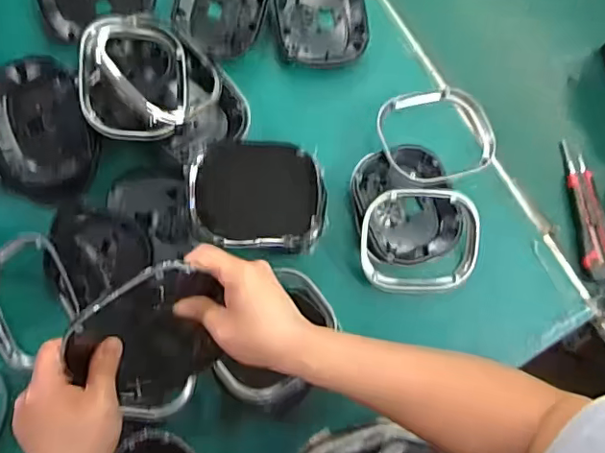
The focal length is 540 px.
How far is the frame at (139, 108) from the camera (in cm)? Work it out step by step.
Edges: (133, 14), (133, 141)
Real size ≈ 15.1 cm
Size in pixels = 141 − 14 = 127 px
Depth = focal length × real size ÷ size in pixels = 540 × 15.1 ÷ 127 = 64.2 cm
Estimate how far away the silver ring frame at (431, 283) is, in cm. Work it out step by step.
Edges: (359, 240), (479, 240)
Real size ≈ 14.3 cm
Size in pixels = 479 − 359 = 120 px
Depth = focal length × real size ÷ size in pixels = 540 × 14.3 ÷ 120 = 64.3 cm
